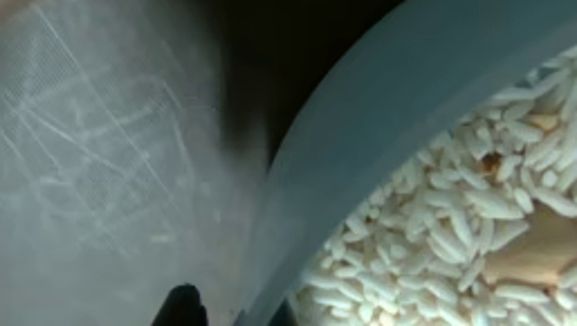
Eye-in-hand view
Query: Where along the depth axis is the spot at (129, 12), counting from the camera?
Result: 9.9 cm.
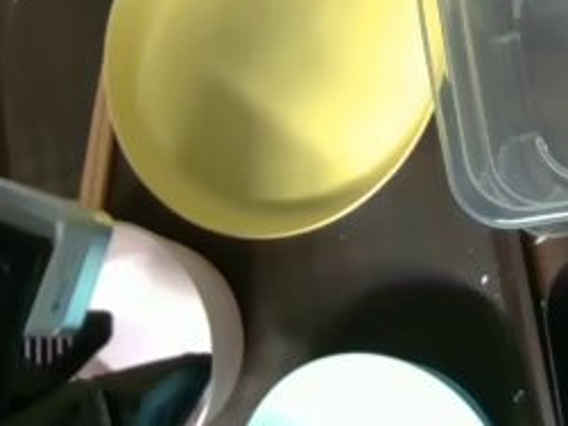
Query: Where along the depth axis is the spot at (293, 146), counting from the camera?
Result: 36.8 cm.
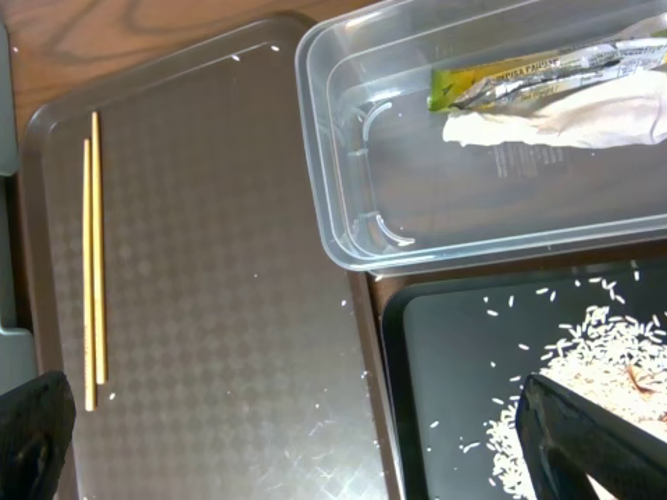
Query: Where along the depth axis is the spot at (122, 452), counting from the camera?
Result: 36.6 cm.
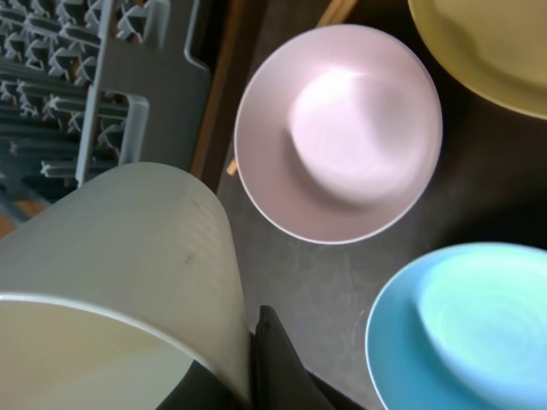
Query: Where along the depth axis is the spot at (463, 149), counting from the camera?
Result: 21.8 cm.
